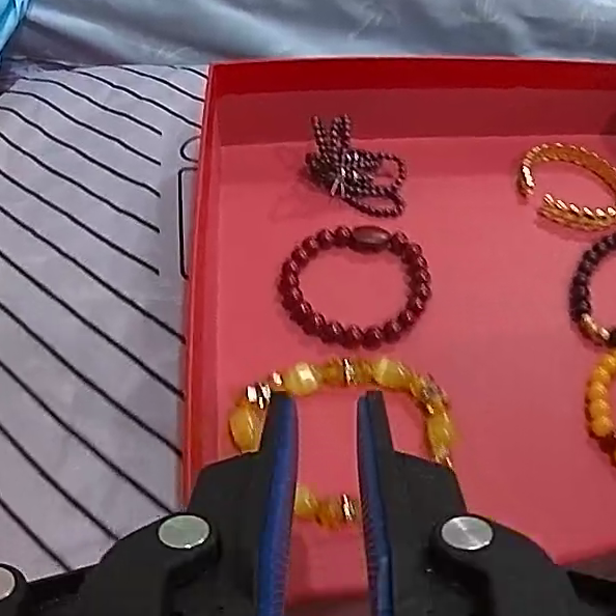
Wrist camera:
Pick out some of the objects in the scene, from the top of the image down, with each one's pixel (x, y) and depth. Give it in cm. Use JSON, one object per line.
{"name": "dark bead string", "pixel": [371, 183], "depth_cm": 29.8}
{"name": "dark red bead bracelet", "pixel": [363, 239], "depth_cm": 27.0}
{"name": "gold bracelet", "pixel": [246, 421], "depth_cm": 20.4}

